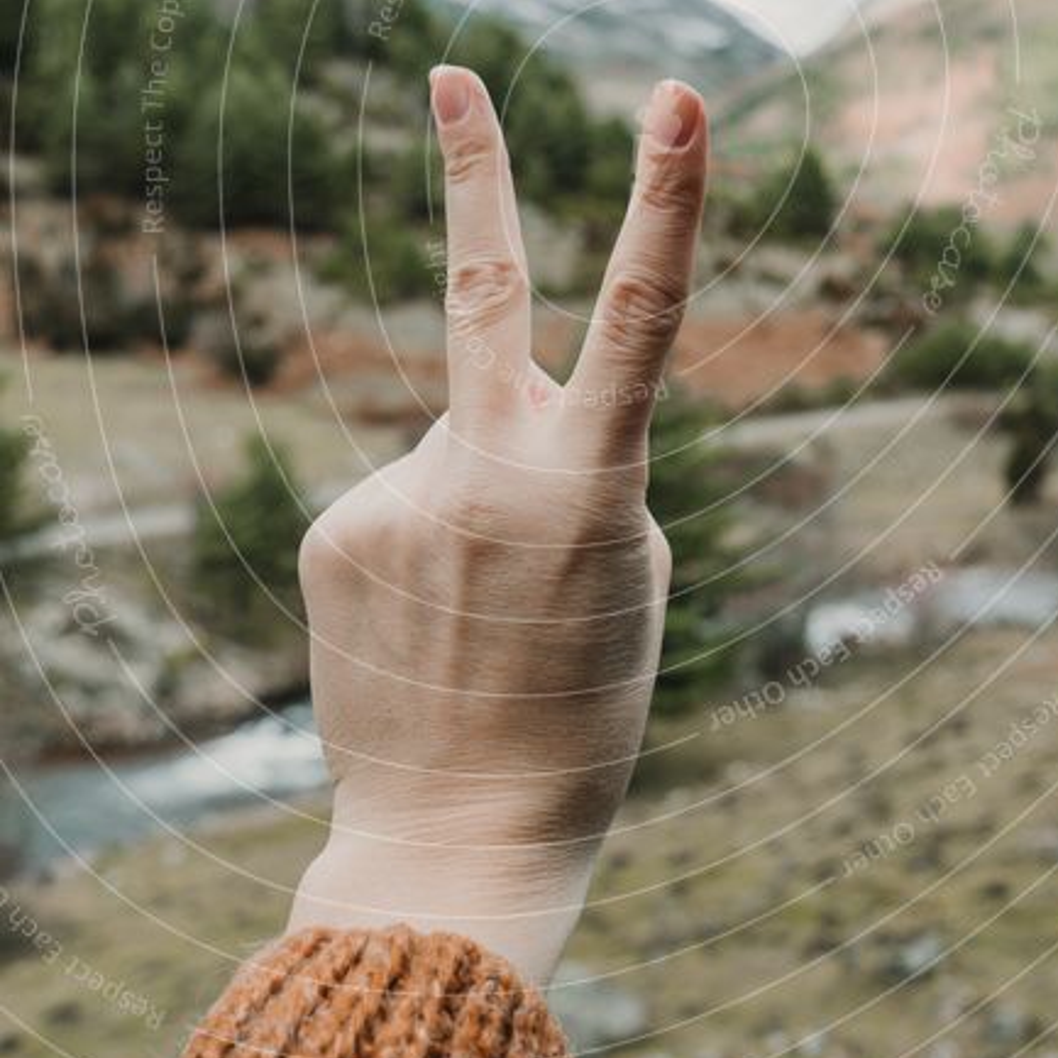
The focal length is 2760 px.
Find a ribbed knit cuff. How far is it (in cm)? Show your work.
Location: (372, 1044)
Endpoints: (186, 1049), (563, 1039)
Apparent span = √((563 − 186)² + (1049 − 1039)²) = 377 px
True span ≈ 8.3 cm
Depth = focal length × true span / apparent span = 2760 × 8.3 / 377 = 60.8 cm
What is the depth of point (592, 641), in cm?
74.1
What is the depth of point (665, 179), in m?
0.690
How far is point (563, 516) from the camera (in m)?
0.726
